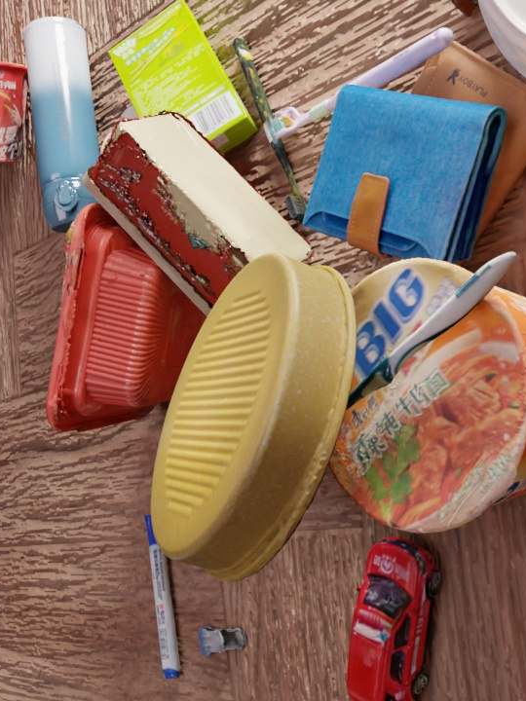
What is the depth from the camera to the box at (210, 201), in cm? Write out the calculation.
Edge pixels: (83, 179), (310, 254)
Real size across the view ≈ 18.2 cm
Apparent size = √((310 − 83)² + (254 − 179)²) = 239 px
Focal length ≈ 890 px
Depth = focal length × real size / apparent size = 890 × 18.2 / 239 = 67.8 cm
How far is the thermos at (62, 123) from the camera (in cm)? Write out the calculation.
Edge pixels: (44, 17), (67, 229)
Real size across the view ≈ 21.7 cm
Apparent size = √((67 − 44)² + (229 − 17)²) = 213 px
Depth = focal length × real size / apparent size = 890 × 21.7 / 213 = 90.7 cm
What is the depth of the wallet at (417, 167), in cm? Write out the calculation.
Edge pixels: (427, 96), (383, 254)
Real size across the view ≈ 10.7 cm
Apparent size = √((427 − 383)² + (254 − 96)²) = 164 px
Depth = focal length × real size / apparent size = 890 × 10.7 / 164 = 58.1 cm
